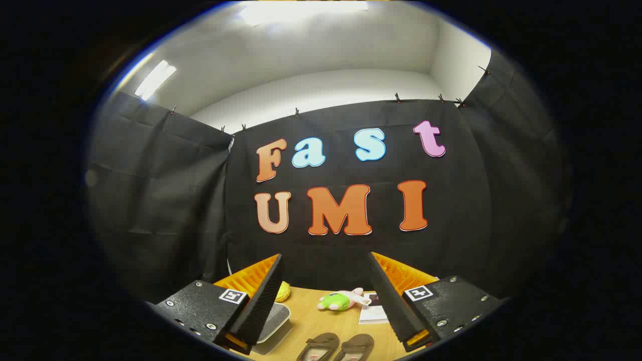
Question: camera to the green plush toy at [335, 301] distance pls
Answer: The green plush toy at [335, 301] is at a depth of 18.9 inches.

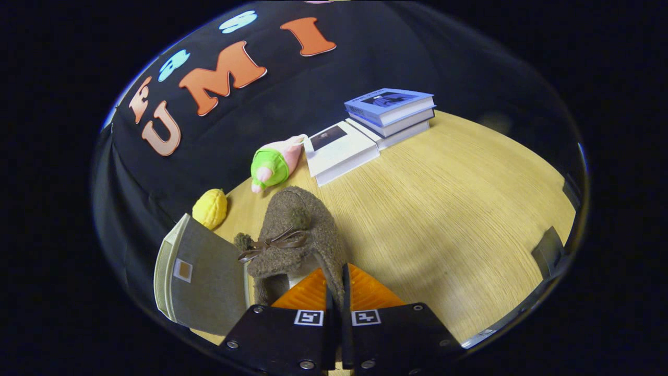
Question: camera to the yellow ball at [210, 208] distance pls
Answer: The yellow ball at [210, 208] is at a depth of 17.9 inches.

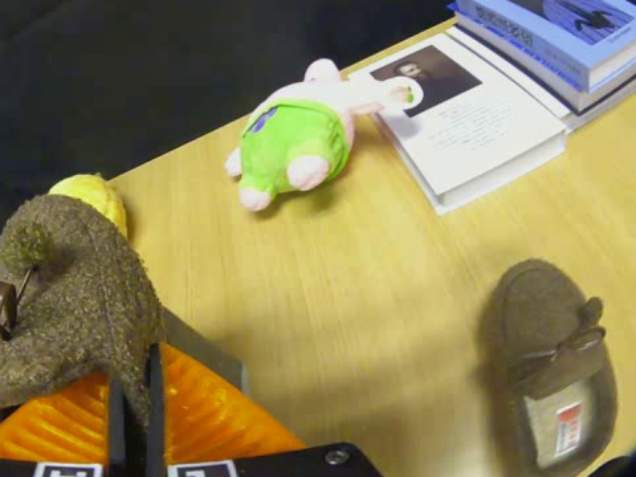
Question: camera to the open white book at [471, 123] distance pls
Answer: The open white book at [471, 123] is at a depth of 17.2 inches.

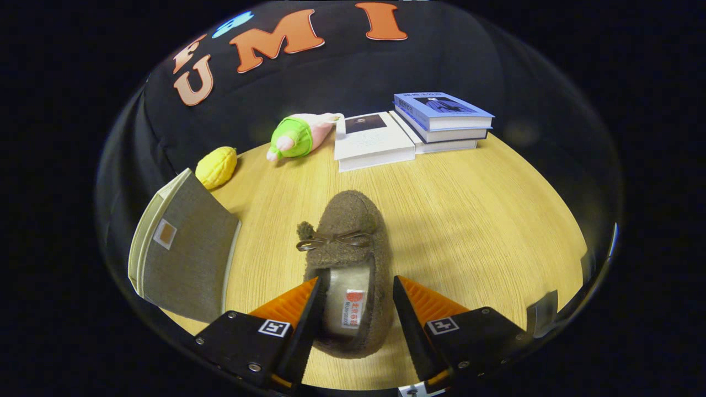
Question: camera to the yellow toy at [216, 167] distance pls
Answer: The yellow toy at [216, 167] is at a depth of 16.5 inches.

